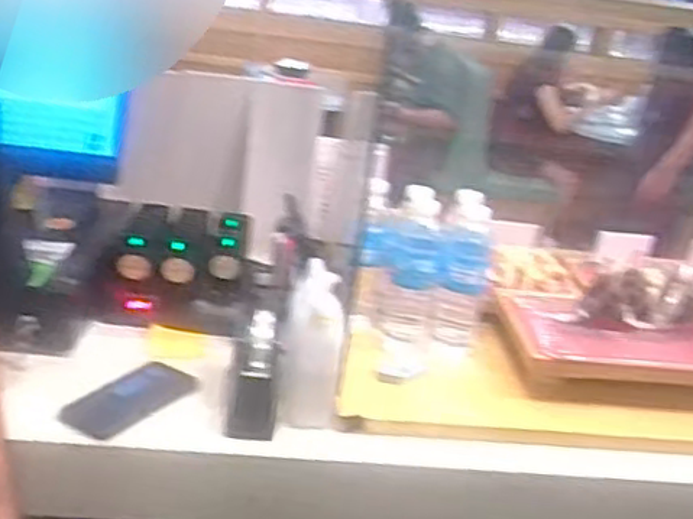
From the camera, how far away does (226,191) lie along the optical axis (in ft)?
4.880

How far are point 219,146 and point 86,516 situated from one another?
644 millimetres

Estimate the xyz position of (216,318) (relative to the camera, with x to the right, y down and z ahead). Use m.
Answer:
(-0.185, 0.084, 1.238)

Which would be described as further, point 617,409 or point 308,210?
point 308,210

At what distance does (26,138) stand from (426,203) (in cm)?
53.5

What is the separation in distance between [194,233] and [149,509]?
1.359 feet

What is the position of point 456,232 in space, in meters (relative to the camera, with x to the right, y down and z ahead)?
(0.147, -0.036, 1.164)

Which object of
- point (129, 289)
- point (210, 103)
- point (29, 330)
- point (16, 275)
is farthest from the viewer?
point (210, 103)

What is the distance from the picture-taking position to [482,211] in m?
1.191

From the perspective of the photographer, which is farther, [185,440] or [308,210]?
[308,210]

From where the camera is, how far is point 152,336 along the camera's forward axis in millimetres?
1176

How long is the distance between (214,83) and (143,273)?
0.401m

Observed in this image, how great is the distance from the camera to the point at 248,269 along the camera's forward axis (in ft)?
4.405

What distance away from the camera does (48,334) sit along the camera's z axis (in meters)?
1.107

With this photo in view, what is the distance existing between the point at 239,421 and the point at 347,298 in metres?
0.193

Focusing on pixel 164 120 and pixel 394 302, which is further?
pixel 164 120

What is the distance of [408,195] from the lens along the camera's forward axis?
118.1 cm

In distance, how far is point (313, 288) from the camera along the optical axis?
3.293ft

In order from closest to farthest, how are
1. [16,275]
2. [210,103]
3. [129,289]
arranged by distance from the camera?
[16,275] → [129,289] → [210,103]

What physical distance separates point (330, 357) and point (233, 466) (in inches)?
9.22

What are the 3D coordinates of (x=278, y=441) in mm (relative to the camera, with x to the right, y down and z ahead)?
(-78, 210, 998)

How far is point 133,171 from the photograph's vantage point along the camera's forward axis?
1515mm

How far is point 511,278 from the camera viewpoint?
1.345 m
